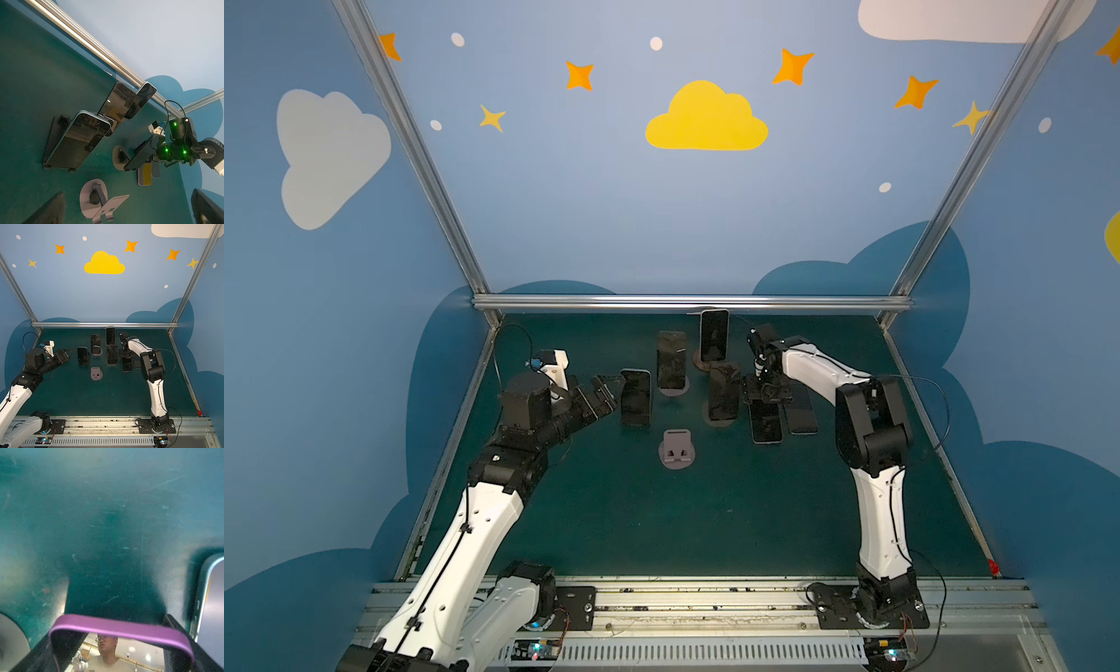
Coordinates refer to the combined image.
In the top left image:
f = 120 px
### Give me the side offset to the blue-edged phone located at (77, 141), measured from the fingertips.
9.6 cm to the left.

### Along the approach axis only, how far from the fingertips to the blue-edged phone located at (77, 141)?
Approx. 14.5 cm.

